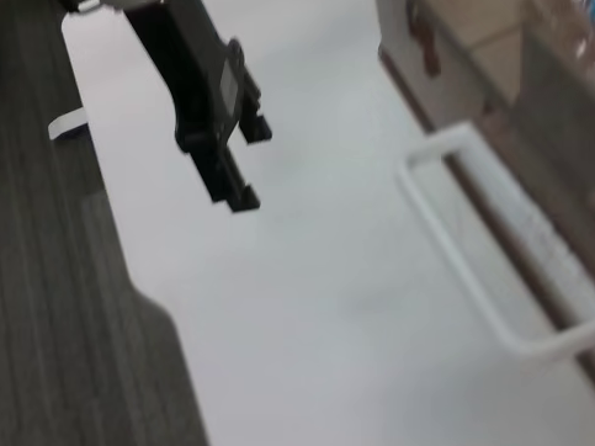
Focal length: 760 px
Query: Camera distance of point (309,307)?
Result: 537 millimeters
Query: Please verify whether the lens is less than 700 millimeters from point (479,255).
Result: yes
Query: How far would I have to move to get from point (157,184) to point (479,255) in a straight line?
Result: 261 millimeters
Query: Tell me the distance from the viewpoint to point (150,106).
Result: 669 millimeters
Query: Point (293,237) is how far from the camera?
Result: 568 millimeters
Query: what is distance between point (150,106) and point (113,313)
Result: 845 millimeters
